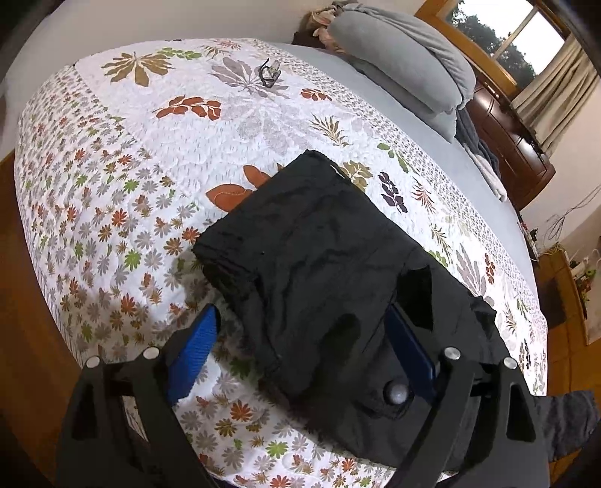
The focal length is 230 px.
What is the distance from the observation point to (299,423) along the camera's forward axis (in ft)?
0.40

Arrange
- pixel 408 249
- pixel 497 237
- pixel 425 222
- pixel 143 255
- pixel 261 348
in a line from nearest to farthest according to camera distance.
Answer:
pixel 261 348, pixel 143 255, pixel 408 249, pixel 425 222, pixel 497 237

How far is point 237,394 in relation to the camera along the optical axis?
11.7cm

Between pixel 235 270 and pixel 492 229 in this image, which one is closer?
pixel 235 270

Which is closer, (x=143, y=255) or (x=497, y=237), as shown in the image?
(x=143, y=255)

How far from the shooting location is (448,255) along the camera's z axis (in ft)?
1.14

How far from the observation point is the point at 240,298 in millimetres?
96

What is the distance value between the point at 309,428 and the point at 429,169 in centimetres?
62.4

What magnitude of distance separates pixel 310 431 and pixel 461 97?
3.852 feet

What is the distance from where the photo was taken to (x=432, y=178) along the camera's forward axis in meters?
0.51

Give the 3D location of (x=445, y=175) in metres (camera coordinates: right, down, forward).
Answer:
(0.429, -0.214, 0.567)

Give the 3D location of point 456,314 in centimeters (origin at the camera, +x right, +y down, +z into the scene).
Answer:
(15.3, 6.7, 18.3)

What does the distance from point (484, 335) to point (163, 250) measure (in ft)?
1.12

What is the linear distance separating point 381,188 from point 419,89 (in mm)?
784

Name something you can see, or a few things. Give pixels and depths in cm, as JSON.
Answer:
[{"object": "black pants", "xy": [319, 270], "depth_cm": 13.7}, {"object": "floral quilt", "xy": [124, 180], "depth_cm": 13.7}]

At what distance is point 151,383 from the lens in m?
0.05

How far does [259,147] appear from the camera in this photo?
23.2 centimetres

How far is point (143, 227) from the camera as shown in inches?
5.30
